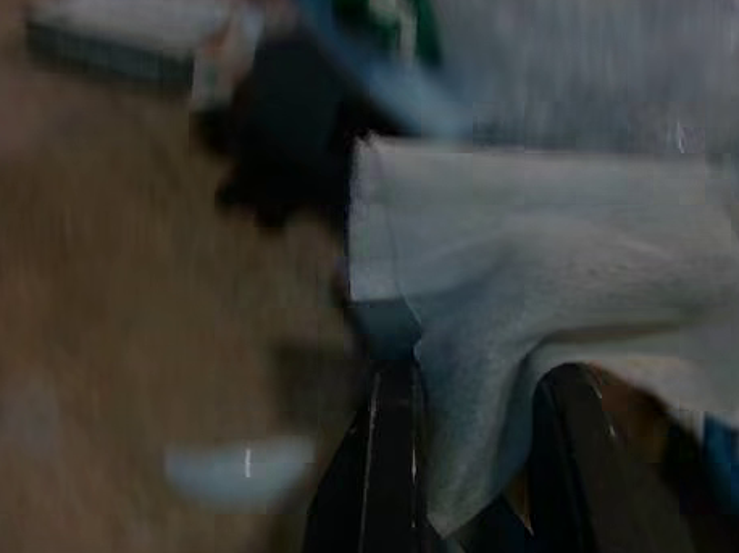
Please determine whether the crumpled white tissue near (552, 268) is closer to the camera than pixel (218, 392). -> yes
What's the camera's distance to pixel (342, 13)? [centimetres] -> 18.6 centimetres
How far does pixel (33, 537) sit from the crumpled white tissue near (552, 268)? [centimetres] -> 13.5 centimetres
What's the distance from my viewpoint to pixel (13, 294)? [centimetres] -> 21.1 centimetres
What's the camera depth reading for pixel (481, 476)? [centimetres] -> 9.6 centimetres
Range to pixel (33, 537)? [centimetres] -> 15.5 centimetres
Tell me the distance from the camera to pixel (262, 411). [centimetres] -> 19.6 centimetres
Pixel (426, 186) is how far from the camera? [centimetres] -> 10.4 centimetres
